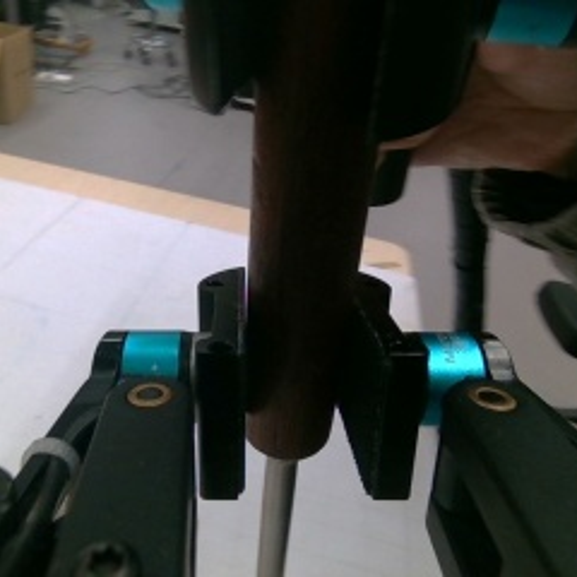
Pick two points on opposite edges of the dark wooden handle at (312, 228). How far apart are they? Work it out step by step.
Actual size ≈ 1.7 cm
Edge pixels: (252, 225), (360, 231)
Size in the image = √((360 − 252)² + (231 − 225)²) = 108 px
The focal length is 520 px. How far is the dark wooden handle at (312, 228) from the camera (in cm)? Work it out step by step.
Distance = focal length × actual size / size in the image = 520 × 1.7 / 108 = 8.2 cm
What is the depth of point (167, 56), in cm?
392.8
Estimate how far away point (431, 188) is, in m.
2.641
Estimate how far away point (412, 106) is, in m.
0.065
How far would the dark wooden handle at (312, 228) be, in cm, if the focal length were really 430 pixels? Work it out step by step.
Distance = focal length × actual size / size in the image = 430 × 1.7 / 108 = 6.8 cm
